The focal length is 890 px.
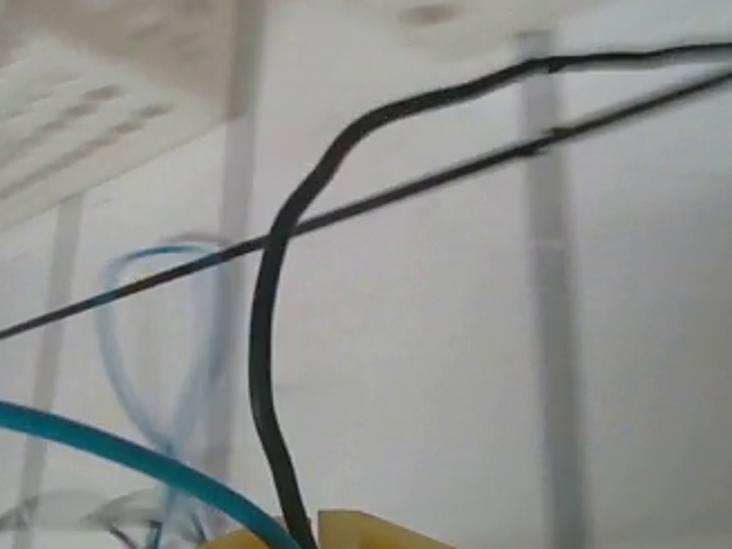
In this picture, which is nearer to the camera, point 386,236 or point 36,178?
point 386,236

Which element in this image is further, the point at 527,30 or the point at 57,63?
the point at 57,63

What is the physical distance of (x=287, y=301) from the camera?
0.225 m

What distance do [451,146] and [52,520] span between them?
0.175 m

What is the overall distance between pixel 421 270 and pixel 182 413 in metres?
0.087

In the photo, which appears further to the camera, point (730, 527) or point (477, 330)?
point (477, 330)

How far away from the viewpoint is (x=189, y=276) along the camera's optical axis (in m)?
0.258

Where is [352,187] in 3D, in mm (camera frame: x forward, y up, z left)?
(219, 22, 4)

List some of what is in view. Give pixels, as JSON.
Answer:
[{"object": "black strand", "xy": [263, 339]}]

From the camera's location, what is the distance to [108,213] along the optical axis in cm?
30.2

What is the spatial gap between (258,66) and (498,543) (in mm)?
157

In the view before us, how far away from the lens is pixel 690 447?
148 millimetres

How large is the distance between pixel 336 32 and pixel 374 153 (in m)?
0.045

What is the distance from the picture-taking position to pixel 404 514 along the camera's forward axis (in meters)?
0.183

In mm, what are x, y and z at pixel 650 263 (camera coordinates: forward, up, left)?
(161, 2, -50)

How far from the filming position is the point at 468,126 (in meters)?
0.199

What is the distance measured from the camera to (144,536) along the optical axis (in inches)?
9.46

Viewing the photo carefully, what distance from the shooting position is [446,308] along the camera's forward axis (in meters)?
0.190
